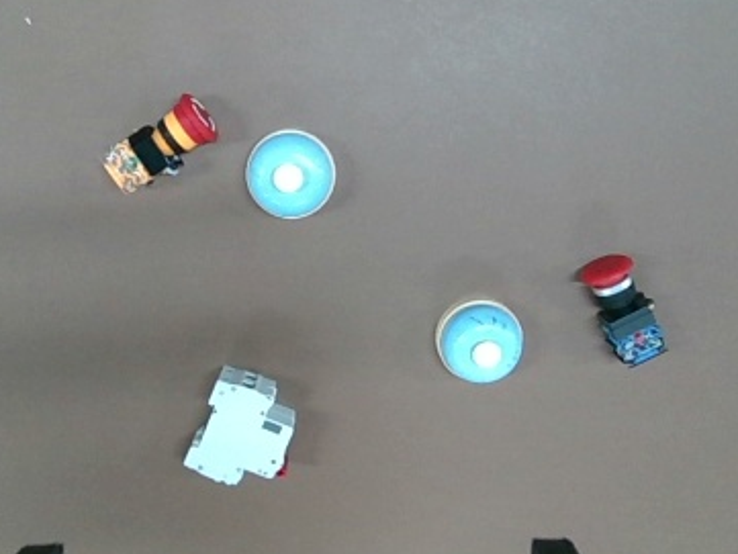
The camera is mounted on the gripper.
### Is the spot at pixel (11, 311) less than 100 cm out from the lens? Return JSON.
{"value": true}

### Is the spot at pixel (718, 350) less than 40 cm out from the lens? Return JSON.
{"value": false}

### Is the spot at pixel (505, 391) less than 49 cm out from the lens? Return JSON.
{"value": false}

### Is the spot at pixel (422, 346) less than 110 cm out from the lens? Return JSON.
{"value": true}

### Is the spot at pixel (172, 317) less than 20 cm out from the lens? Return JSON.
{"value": false}

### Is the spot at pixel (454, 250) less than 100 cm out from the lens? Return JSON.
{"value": true}

